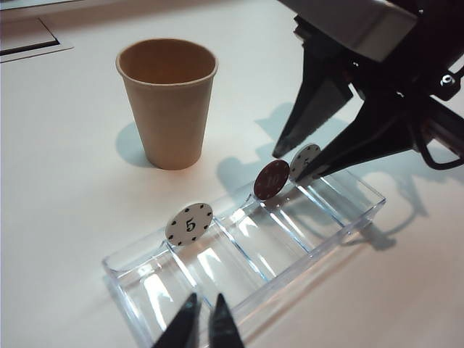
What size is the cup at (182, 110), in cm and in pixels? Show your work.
Physical span ≈ 10.5 cm
Endpoints: (158, 38), (198, 158)
Span in the image = sqrt((198 - 158)^2 + (158 - 38)^2) = 126 px
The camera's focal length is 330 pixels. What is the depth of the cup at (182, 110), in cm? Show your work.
Depth = focal length * physical span / span in the image = 330 * 10.5 / 126 = 27.5 cm
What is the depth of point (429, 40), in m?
0.189
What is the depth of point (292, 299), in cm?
22.4
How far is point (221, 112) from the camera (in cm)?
36.5
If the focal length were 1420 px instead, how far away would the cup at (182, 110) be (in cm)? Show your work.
Depth = focal length * physical span / span in the image = 1420 * 10.5 / 126 = 118.3 cm
